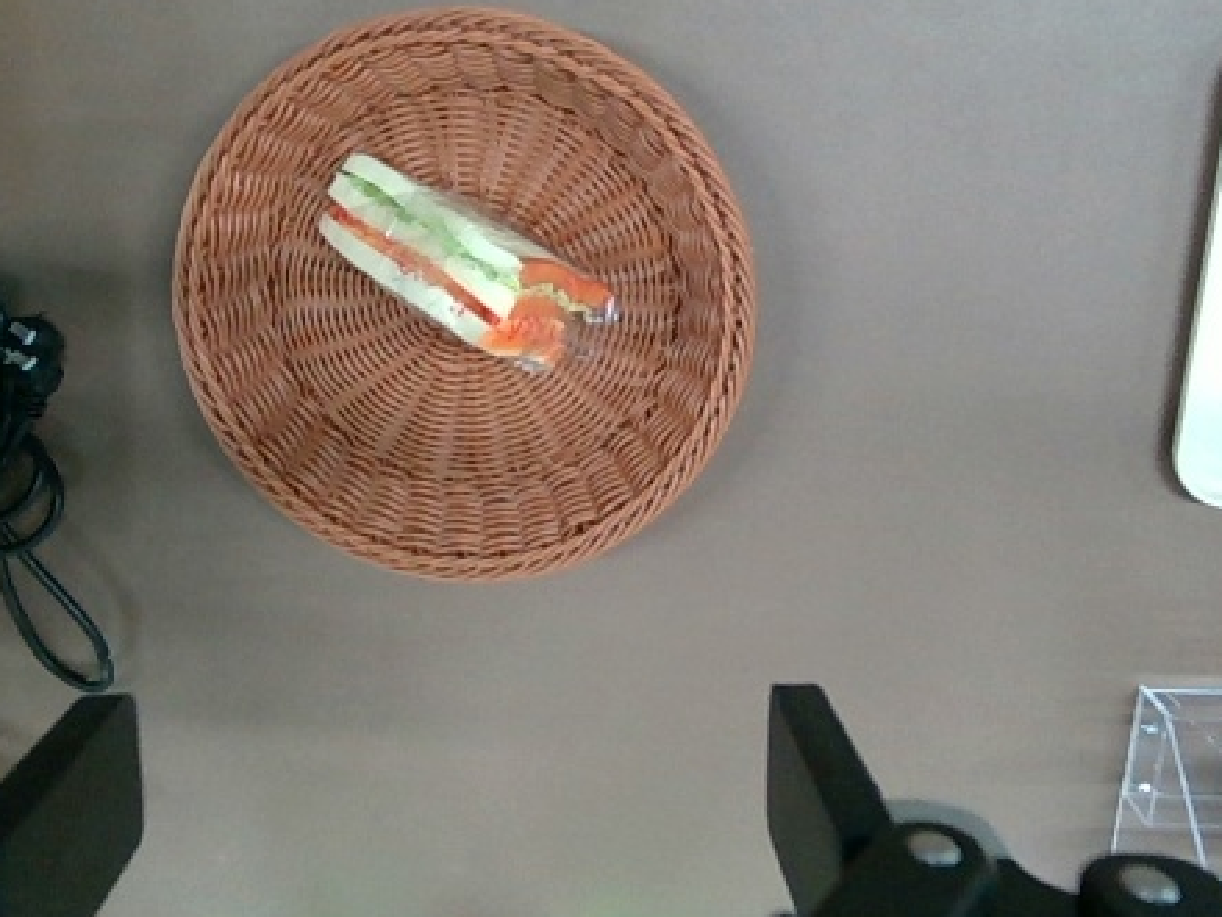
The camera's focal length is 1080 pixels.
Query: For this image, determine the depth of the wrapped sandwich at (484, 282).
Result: around 18.5 inches
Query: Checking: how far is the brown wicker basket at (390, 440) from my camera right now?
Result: around 23.7 inches
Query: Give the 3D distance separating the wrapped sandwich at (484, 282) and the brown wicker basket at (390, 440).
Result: around 6.7 inches
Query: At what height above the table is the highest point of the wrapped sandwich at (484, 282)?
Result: around 5.1 inches
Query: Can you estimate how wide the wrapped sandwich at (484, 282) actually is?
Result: around 2.0 inches
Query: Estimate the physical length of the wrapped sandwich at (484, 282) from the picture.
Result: around 5.8 inches
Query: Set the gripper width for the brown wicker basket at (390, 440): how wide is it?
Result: around 11.5 inches
